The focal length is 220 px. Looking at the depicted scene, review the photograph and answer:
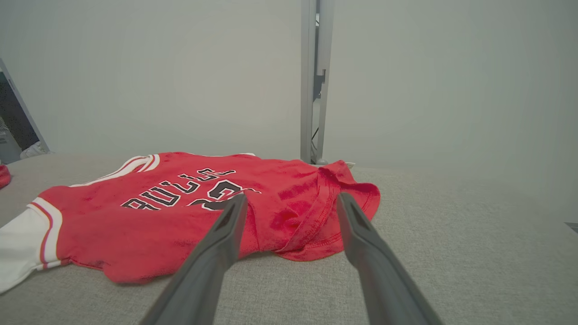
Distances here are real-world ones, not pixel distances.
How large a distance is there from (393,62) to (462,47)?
0.495 ft

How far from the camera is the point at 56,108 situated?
0.709 metres

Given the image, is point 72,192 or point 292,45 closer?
point 72,192

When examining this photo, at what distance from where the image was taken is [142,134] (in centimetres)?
72.2

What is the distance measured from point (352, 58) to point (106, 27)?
65.0 cm

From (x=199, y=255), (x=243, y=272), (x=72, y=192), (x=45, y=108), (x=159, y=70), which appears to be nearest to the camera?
(x=199, y=255)

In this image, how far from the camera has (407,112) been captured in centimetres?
59.3

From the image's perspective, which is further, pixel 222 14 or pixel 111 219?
pixel 222 14

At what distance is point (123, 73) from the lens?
0.628 meters

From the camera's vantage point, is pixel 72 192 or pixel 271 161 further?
pixel 271 161

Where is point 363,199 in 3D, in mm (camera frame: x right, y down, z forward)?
(98, 27, 293)

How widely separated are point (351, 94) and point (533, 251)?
49.0 centimetres

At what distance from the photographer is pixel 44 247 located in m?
0.200

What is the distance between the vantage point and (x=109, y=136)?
738 mm

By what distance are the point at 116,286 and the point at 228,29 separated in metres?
0.587

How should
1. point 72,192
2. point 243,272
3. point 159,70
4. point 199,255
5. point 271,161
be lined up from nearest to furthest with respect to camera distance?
point 199,255, point 243,272, point 72,192, point 271,161, point 159,70

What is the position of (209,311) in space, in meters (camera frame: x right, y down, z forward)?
(-0.023, 0.039, 0.065)

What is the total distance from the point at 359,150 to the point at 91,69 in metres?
0.826

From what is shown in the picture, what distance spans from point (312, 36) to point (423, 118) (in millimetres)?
361

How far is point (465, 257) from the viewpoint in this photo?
0.714ft

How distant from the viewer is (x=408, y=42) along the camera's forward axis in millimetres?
515

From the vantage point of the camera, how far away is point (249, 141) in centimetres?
69.2

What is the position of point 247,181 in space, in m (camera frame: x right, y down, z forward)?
(-0.059, 0.002, 0.317)
